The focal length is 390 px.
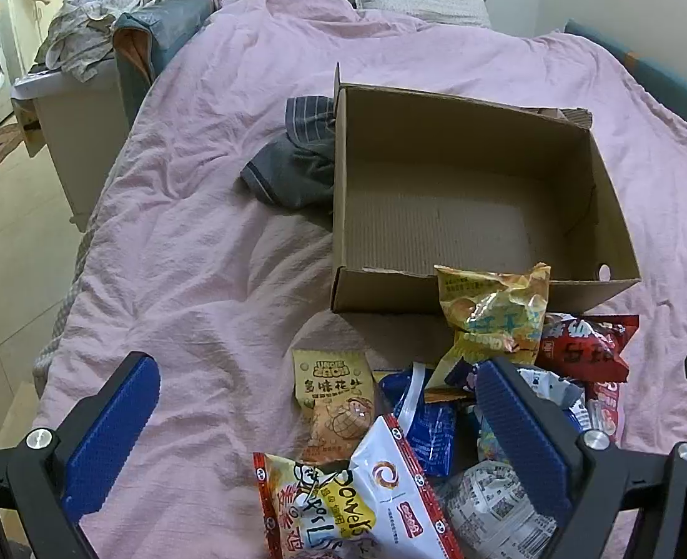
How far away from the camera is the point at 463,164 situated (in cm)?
40.5

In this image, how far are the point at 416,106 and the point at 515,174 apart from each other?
0.545 feet

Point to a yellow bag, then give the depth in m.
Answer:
(494, 309), 0.229 m

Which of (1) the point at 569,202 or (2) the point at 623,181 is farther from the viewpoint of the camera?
(2) the point at 623,181

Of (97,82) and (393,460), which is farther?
(97,82)

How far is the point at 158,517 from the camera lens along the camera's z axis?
192 millimetres

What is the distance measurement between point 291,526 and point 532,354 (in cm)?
17.4

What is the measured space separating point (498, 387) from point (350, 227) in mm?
287

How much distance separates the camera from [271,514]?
0.191m

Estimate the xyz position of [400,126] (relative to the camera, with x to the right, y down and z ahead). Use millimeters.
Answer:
(57, -149, 356)

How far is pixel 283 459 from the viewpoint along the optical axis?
204 mm

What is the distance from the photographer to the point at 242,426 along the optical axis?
0.248 metres

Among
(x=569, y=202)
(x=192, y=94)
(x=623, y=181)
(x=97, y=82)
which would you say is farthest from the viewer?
(x=97, y=82)

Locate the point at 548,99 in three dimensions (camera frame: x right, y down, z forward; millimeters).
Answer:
(477, -397, 720)

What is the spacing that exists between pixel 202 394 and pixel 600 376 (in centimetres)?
29.4

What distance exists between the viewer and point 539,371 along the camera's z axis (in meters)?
0.211

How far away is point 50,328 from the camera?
0.813 meters

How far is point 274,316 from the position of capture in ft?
1.020
